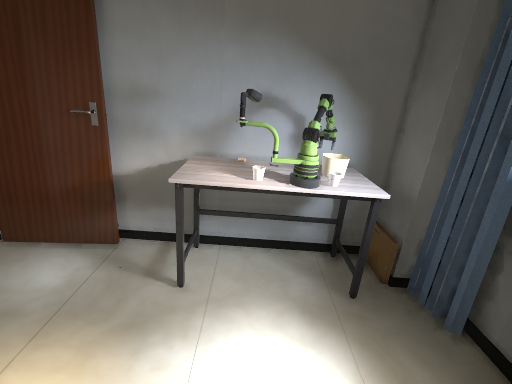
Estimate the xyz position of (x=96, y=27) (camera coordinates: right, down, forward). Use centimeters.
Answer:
(-98.1, -101.2, 163.7)

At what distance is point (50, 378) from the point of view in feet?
3.73

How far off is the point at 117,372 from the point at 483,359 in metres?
1.83

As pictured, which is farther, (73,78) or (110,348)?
(73,78)

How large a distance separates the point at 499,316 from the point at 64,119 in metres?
2.80

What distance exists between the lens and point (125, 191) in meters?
2.09

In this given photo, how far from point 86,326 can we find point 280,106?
1.75 meters

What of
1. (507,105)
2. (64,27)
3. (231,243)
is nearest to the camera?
(507,105)

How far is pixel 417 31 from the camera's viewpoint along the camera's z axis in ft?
5.66

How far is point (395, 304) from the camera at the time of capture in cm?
173.7

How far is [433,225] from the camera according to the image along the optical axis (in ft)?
5.45

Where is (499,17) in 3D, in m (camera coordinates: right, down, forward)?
(1.177, -0.843, 1.286)

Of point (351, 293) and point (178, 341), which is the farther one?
point (351, 293)

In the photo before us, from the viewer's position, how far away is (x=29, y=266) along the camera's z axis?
180.0cm

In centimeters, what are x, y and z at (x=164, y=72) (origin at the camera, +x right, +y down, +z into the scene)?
(-62.0, -81.0, 180.4)

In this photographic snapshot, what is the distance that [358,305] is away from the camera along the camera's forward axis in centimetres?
170.1

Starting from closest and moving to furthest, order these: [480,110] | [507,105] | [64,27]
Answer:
1. [507,105]
2. [480,110]
3. [64,27]

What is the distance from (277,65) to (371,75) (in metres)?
0.65

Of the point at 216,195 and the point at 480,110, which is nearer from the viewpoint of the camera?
the point at 480,110

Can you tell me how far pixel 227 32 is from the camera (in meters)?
1.72

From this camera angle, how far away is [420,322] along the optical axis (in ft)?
5.27

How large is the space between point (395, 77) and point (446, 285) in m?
1.36

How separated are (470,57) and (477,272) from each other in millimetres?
1130
